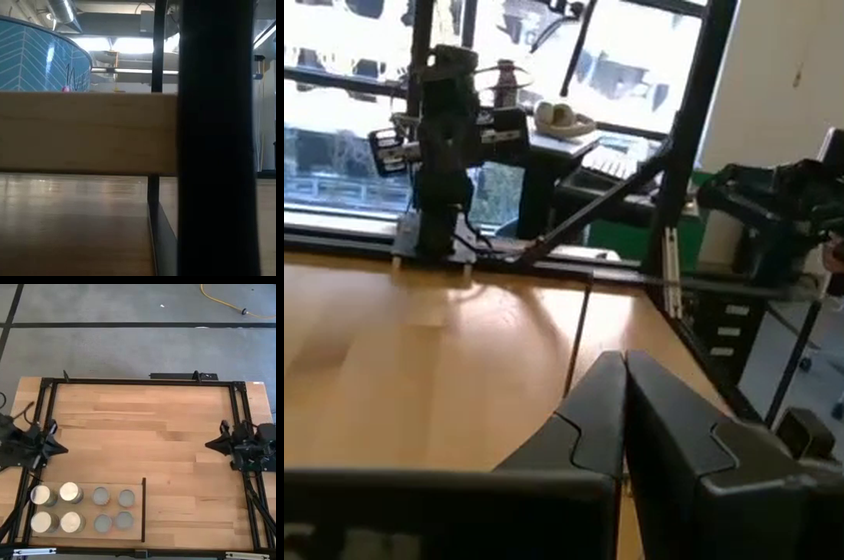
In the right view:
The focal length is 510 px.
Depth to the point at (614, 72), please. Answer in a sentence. The point at (614, 72) sits 9.8 ft from the camera.
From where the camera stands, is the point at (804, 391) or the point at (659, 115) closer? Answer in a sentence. Comparing how far the point at (804, 391) and the point at (659, 115) are from the camera, the nearer is the point at (804, 391).
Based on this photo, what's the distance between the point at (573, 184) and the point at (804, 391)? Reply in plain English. Straight-line distance, the point at (573, 184) to the point at (804, 391): 5.5 ft.
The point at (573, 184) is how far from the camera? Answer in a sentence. Looking through the camera, the point at (573, 184) is about 4.2 ft away.
